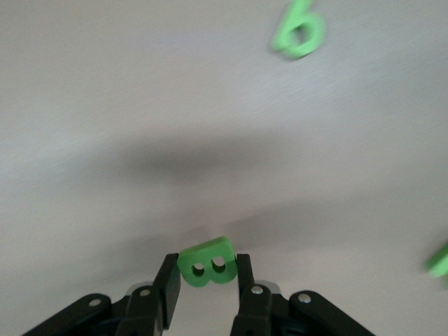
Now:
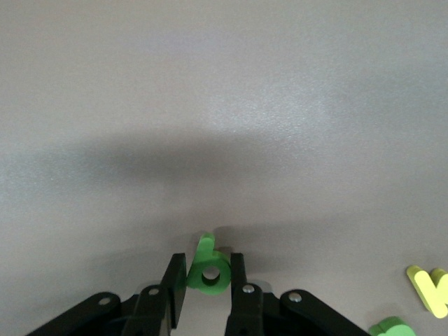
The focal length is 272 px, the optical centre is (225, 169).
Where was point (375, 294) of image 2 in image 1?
out of view
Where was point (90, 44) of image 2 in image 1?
out of view
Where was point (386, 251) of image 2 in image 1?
out of view
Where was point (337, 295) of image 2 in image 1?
[413, 73]
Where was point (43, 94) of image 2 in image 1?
out of view
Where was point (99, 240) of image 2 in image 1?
[173, 28]
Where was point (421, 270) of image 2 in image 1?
out of view
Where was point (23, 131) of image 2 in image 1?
out of view
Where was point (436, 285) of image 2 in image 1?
out of view
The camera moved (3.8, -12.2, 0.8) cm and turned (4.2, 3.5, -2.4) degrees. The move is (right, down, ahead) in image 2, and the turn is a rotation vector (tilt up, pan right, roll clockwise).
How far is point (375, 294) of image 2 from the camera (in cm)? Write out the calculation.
In image 1: out of view, so can't triangulate
Depth ≈ 17.0 cm
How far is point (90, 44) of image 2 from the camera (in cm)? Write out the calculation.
In image 1: out of view, so can't triangulate
Depth ≈ 15.6 cm
